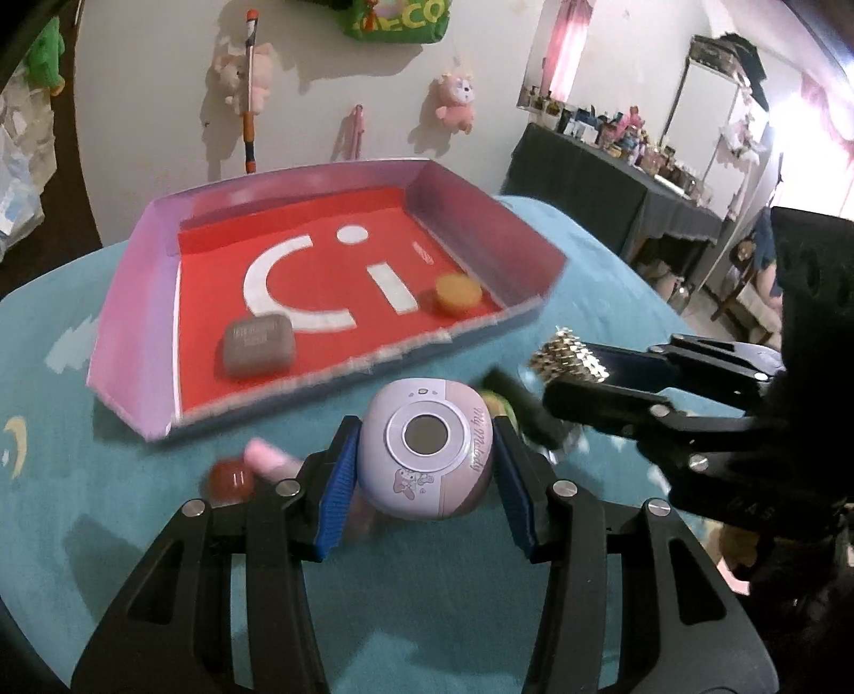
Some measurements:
Suppose a cable pulls the silver studded cylinder seen at column 568, row 360 and the orange disc toward the lens at the same speed. Does the silver studded cylinder seen at column 568, row 360 arrive first?
a: yes b: no
Answer: a
Which vertical rule-of-thirds line is the grey pebble-shaped case seen at column 258, row 344 farther from: right or left?
a: right b: left
Answer: a
In a depth map coloured red for near and blue for far, would the orange disc be bluer than the silver studded cylinder seen at column 568, row 360?
a: yes b: no
Answer: a
After the wrist spins the camera 360 degrees about its viewing axis, where does the silver studded cylinder seen at column 568, row 360 appear, right or left?
a: left b: right
Answer: b
